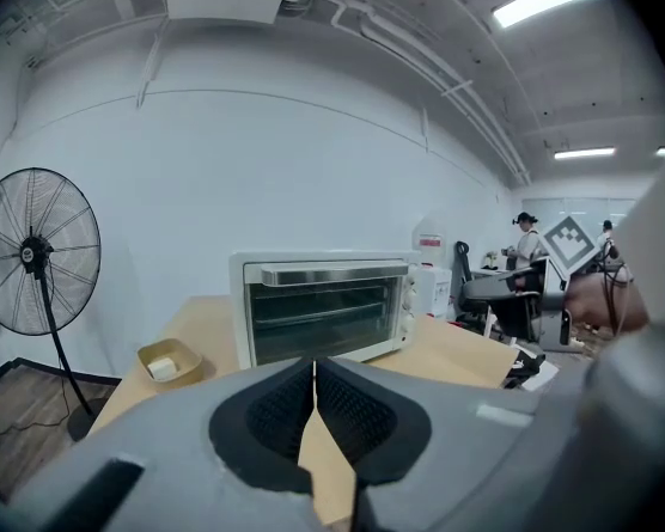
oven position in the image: column 324, row 305
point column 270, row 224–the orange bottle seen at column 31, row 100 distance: Not in the image.
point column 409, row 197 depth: 1.628 meters.
